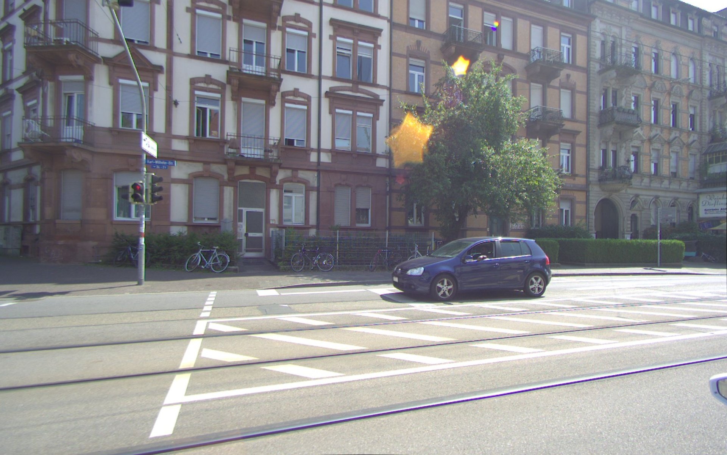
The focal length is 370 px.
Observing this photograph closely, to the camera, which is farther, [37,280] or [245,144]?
[245,144]

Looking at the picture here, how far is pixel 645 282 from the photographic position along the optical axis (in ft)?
40.2

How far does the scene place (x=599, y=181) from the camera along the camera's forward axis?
25.7 meters

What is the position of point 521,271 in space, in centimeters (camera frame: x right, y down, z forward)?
(384, 98, 923)

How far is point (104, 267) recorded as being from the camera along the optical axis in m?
13.7

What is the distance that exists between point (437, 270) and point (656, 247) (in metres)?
17.3

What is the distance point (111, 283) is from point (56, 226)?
7.29 metres

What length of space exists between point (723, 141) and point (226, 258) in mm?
37236

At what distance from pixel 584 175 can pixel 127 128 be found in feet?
88.6

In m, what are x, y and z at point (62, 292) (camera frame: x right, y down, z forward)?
(-7.76, 1.52, 9.52)

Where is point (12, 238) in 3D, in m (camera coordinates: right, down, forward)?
(-17.58, 0.38, 18.54)

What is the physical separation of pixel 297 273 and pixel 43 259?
11115 millimetres

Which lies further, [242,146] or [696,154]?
[696,154]

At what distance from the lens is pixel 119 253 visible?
48.6 ft

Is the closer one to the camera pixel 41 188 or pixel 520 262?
pixel 520 262

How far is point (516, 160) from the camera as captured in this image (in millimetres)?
15060

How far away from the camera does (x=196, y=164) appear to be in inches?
669

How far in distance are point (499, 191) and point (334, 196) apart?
8.36m

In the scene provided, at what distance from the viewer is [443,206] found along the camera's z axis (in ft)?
56.2

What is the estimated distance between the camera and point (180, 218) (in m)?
16.8

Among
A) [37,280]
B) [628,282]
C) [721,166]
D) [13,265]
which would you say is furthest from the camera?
[721,166]

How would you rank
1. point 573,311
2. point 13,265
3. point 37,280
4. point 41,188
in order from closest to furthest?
1. point 573,311
2. point 37,280
3. point 13,265
4. point 41,188

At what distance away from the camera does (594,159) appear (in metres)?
25.9
